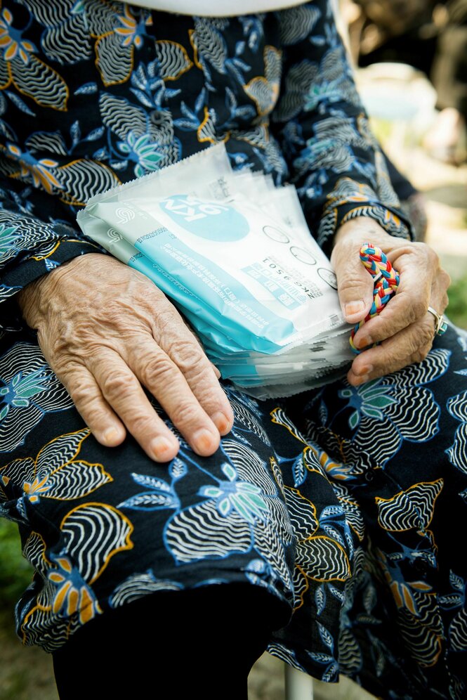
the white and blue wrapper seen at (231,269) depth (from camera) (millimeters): 495
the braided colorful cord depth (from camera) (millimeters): 530
